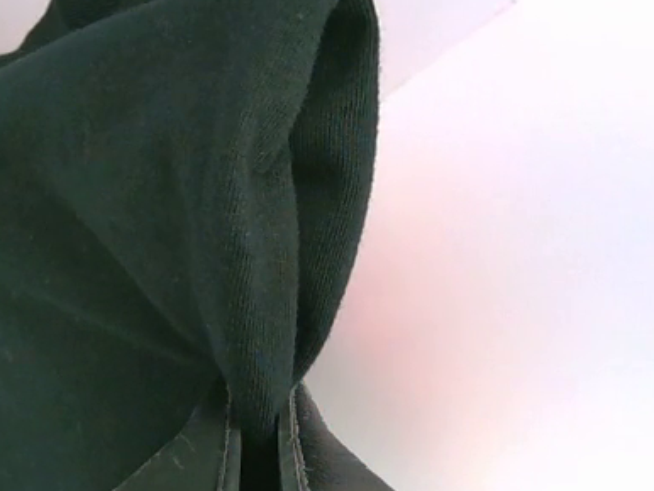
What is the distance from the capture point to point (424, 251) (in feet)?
1.66

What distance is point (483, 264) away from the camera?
0.48m

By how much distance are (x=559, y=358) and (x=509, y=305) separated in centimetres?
4.8

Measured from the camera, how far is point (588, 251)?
45.1cm

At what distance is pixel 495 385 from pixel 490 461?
0.05 meters

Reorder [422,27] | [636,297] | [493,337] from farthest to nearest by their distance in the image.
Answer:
1. [422,27]
2. [493,337]
3. [636,297]

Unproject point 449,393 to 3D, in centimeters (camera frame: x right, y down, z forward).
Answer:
(8.8, 10.7, 48.0)

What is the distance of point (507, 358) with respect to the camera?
0.47 m

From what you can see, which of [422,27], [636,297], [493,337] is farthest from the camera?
[422,27]

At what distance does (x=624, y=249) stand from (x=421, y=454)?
19.7 cm

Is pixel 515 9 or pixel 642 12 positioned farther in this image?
pixel 515 9

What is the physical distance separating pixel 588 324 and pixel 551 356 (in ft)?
0.10

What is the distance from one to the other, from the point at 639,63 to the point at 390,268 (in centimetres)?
21.0

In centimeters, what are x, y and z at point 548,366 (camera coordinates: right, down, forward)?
(14.7, 8.2, 45.3)

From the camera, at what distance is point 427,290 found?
0.50m

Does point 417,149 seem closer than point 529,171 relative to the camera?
No

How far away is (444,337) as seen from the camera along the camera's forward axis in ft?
1.60

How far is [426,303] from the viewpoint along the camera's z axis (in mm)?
498

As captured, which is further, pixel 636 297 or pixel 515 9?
pixel 515 9

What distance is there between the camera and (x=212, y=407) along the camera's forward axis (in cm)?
11.5

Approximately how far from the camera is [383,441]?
50.9 cm

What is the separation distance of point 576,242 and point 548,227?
22 millimetres

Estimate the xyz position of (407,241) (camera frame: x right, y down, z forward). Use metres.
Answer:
(0.060, -0.002, 0.514)
